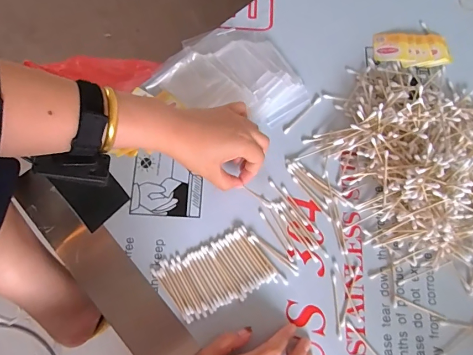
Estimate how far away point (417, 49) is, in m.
0.53
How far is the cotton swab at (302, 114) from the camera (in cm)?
50.4
